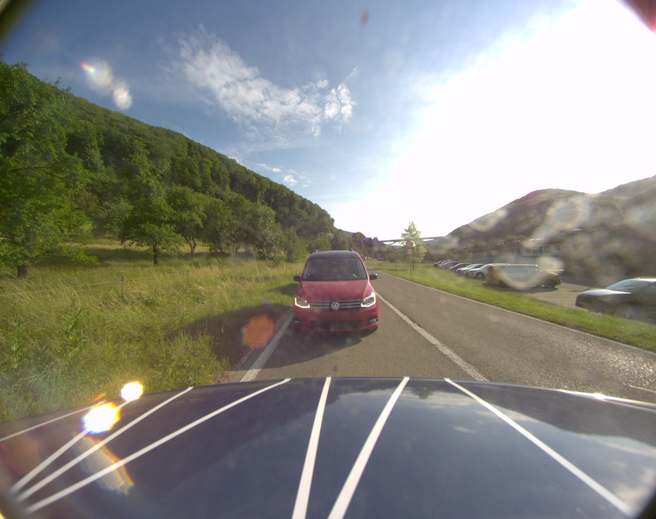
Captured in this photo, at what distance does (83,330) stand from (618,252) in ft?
113

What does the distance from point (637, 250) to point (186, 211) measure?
39572 mm

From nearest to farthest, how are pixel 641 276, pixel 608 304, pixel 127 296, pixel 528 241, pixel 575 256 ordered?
pixel 127 296, pixel 608 304, pixel 641 276, pixel 575 256, pixel 528 241

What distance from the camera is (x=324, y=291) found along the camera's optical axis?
188 inches

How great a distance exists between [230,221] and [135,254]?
9603mm

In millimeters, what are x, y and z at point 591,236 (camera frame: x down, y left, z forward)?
(-2971, -30439, 26708)

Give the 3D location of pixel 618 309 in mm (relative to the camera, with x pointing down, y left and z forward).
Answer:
(1988, -12281, 9777)

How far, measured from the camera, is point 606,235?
24799mm

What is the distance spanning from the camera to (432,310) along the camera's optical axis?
7.29 metres

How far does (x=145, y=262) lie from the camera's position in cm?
1974

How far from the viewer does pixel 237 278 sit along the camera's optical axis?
611 inches

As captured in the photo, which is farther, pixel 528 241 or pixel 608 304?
pixel 528 241

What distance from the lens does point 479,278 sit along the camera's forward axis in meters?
27.1

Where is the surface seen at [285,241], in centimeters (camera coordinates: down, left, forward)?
(-287, 612, 3219)

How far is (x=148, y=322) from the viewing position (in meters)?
5.95

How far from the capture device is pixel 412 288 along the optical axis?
12.6 metres

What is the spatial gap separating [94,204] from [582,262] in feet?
227

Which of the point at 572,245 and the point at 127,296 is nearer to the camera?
the point at 127,296

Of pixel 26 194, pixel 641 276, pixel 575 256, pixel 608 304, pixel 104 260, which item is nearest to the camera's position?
pixel 26 194

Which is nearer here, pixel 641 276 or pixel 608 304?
pixel 608 304

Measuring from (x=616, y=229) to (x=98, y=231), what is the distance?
199ft

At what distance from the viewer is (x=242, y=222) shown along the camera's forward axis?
27.3 m

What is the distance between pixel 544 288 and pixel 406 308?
18694mm
